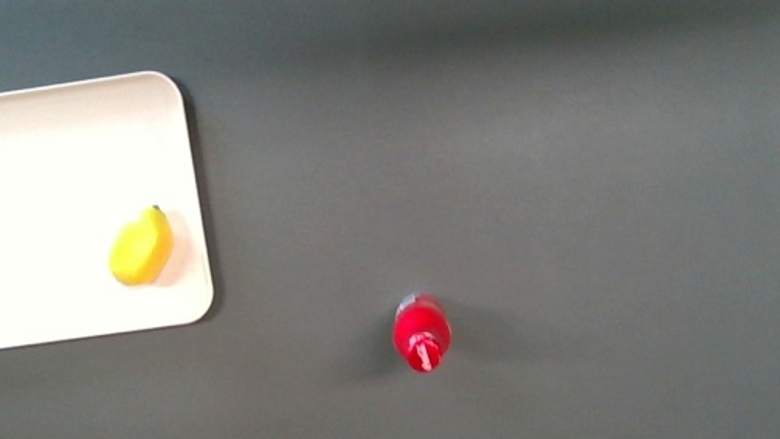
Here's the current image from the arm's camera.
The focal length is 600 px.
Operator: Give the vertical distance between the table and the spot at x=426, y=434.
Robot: about 0.0 inches
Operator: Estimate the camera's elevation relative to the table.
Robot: about 25.3 inches
